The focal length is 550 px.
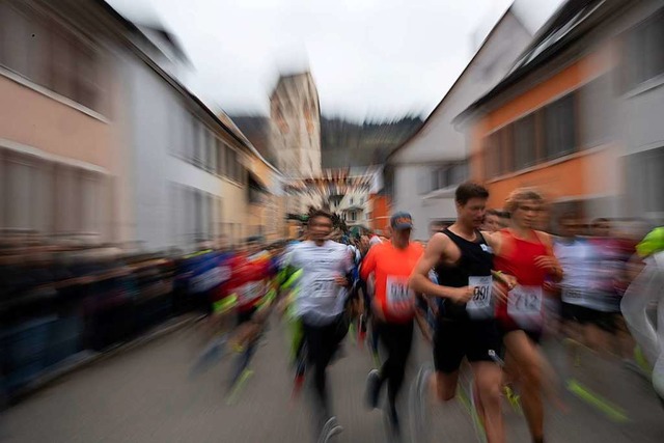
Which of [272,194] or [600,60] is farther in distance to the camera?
[272,194]

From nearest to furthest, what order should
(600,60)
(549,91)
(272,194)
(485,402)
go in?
(485,402) < (600,60) < (549,91) < (272,194)

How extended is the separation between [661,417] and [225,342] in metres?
4.52

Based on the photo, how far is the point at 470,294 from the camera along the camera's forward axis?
3.06 meters

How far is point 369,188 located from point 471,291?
46.9 metres

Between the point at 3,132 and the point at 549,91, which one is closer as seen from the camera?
the point at 3,132

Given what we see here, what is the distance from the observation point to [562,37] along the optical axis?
12219 millimetres

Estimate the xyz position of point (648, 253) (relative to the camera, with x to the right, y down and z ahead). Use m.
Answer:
(1.83, 0.19, 3.17)

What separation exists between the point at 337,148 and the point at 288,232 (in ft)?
24.8

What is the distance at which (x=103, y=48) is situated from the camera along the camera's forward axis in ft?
37.9

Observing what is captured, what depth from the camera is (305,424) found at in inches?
173

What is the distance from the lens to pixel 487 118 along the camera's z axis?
59.8 ft

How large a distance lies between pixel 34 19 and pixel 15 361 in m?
6.55

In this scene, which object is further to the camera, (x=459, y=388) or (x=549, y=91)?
(x=549, y=91)

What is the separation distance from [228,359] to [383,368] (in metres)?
3.37

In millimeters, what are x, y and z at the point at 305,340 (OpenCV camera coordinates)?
(-198, 892, 4117)

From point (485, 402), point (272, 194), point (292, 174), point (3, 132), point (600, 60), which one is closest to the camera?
point (485, 402)

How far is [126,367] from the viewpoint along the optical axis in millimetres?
6867

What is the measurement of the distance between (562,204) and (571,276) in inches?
350

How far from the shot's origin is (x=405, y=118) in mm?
31172

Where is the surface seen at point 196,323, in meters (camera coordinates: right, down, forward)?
(-2.15, 1.62, 8.75)

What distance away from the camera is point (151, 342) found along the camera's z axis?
8633 millimetres

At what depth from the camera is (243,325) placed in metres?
6.21
